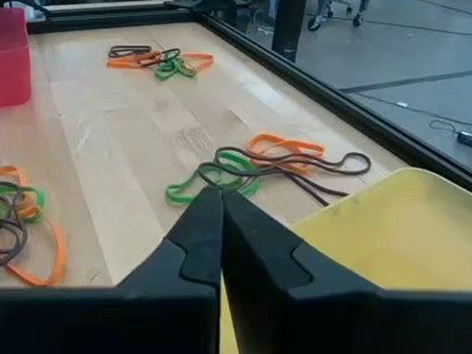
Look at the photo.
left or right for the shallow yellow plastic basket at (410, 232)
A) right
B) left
A
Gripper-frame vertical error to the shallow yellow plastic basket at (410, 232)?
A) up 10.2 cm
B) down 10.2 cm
B
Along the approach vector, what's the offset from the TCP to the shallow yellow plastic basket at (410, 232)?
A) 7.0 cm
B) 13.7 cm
B
